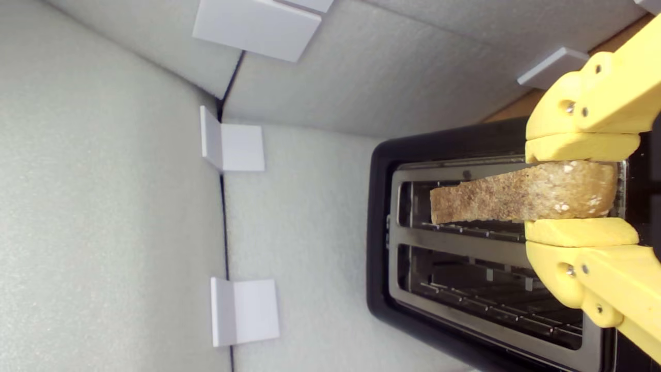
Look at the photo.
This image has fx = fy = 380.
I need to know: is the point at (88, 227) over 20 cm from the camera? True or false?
true
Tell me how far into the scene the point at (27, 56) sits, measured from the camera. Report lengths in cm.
~34.5 cm
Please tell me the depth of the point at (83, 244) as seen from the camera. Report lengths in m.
~0.336 m
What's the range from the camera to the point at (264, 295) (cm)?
~53.0 cm
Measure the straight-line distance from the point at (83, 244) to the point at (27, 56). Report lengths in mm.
~179 mm
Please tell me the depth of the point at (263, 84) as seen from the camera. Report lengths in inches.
~22.2 in
